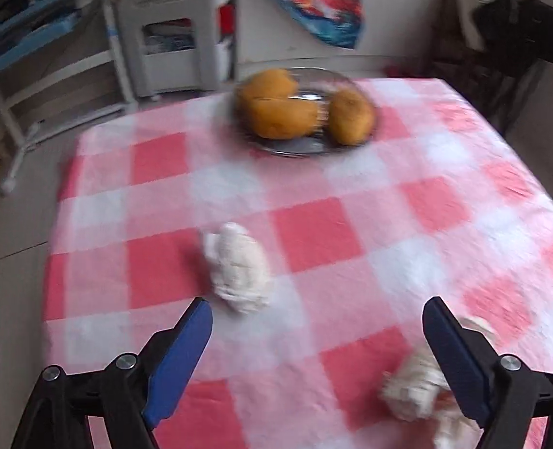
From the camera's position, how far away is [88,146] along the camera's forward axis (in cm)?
26.1

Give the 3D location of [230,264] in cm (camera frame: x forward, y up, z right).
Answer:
(18.5, -2.5, -3.0)

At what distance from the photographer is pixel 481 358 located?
6.4 cm

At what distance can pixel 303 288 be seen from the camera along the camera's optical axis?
193 millimetres

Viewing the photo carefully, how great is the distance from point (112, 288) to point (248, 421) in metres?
0.127

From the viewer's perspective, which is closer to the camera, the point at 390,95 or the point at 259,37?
the point at 390,95

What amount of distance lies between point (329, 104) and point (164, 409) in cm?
27.0

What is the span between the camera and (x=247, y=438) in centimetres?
13.8

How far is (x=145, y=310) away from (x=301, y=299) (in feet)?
0.346

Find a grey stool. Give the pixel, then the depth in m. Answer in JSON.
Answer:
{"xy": [173, 43], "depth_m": 0.841}

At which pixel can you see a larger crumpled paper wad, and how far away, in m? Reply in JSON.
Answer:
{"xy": [433, 395], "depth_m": 0.129}

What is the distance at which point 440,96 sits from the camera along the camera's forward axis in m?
0.334

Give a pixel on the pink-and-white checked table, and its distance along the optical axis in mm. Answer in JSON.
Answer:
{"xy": [308, 236], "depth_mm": 217}

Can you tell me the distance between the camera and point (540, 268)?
0.193 metres

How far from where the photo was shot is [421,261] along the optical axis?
20.4 cm

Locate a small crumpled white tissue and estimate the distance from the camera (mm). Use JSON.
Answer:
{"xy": [238, 267], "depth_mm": 185}

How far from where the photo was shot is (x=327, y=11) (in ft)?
2.785

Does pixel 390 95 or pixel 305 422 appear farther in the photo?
pixel 390 95

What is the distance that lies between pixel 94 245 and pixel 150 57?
3.052 ft

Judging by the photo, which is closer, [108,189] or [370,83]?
[108,189]

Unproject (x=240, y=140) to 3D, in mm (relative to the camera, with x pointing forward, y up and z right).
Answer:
(270, 78, -35)
